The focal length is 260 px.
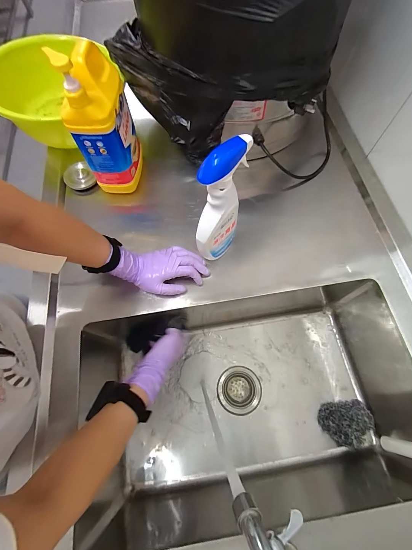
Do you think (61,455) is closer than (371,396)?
Yes

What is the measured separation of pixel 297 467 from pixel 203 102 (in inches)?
33.14

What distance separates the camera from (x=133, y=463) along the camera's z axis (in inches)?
24.97

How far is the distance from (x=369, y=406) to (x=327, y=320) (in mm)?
226

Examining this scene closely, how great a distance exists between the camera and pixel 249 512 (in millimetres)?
239

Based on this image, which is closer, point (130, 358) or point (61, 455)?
point (61, 455)

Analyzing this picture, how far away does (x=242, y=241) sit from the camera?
1.954ft

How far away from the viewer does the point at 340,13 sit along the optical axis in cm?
40.9

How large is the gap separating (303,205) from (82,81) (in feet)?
1.66

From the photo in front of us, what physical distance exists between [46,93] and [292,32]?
686 mm

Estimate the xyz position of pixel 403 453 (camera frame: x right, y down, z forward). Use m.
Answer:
(0.362, 0.324, 0.469)

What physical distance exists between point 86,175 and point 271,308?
59.8 centimetres

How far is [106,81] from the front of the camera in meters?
0.46

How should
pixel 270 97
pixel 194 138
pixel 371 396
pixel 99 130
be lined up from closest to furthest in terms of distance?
pixel 99 130 → pixel 270 97 → pixel 194 138 → pixel 371 396

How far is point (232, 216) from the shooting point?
0.46m

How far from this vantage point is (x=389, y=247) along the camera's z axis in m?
0.55

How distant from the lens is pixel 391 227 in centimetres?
55.1

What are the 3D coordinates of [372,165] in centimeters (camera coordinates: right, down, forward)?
(41.1, -27.1, 61.5)

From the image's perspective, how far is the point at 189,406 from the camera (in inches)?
25.80

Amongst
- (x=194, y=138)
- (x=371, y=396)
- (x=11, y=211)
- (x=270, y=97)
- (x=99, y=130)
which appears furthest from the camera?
(x=371, y=396)

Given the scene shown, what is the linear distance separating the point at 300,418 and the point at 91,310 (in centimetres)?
58.3

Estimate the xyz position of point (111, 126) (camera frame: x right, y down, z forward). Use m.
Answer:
(-0.170, -0.270, 0.457)

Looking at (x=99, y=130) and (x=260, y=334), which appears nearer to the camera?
(x=99, y=130)
